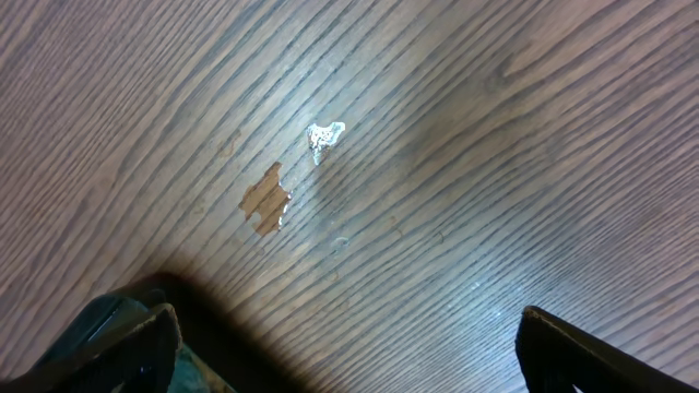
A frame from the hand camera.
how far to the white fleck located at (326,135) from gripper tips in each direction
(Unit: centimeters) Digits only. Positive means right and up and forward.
-1.3, 1.6, 13.2
